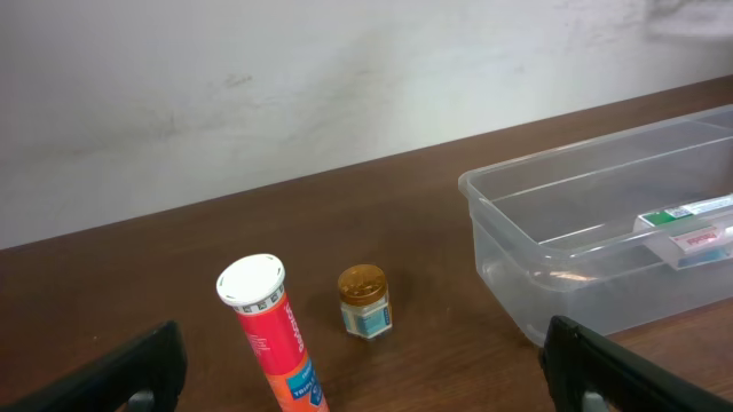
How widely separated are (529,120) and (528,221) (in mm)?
392

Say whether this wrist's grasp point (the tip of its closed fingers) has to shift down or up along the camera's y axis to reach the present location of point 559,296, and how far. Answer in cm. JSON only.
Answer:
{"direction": "down", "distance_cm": 2.4}

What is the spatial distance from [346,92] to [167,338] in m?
0.54

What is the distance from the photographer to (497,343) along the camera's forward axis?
0.936 ft

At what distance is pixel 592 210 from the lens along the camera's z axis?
361 millimetres

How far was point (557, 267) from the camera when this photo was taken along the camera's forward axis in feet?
0.72

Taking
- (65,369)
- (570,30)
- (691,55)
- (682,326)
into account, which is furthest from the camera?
(691,55)

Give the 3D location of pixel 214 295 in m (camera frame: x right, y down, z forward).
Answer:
(-0.161, 0.094, 0.391)

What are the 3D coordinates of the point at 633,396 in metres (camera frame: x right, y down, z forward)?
(0.046, 0.033, 0.064)

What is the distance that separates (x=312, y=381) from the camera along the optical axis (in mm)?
214

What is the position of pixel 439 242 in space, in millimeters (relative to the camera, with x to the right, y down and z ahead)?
(78, 39, 408)

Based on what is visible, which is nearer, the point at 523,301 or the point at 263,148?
the point at 523,301

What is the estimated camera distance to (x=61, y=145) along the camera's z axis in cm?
52.5

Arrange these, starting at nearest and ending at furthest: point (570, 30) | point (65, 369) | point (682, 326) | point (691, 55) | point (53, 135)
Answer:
point (682, 326) < point (65, 369) < point (53, 135) < point (570, 30) < point (691, 55)

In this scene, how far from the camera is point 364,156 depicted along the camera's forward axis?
2.080 ft

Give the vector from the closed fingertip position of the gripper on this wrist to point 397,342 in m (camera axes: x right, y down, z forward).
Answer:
(0.026, 0.077, 0.206)

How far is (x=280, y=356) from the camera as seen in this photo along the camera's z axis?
191 millimetres

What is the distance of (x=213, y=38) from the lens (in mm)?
508

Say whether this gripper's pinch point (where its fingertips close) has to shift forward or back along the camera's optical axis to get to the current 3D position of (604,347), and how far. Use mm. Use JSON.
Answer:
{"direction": "back", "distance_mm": 21}

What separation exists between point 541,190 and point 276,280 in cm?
26.3

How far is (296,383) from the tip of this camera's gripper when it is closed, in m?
0.13

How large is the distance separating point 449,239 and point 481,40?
36.4 centimetres

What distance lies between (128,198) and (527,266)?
1.932ft

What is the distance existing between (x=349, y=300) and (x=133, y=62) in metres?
0.46

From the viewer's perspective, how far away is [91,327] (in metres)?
0.38

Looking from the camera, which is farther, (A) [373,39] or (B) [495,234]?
(A) [373,39]

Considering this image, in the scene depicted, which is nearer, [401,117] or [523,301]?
[523,301]
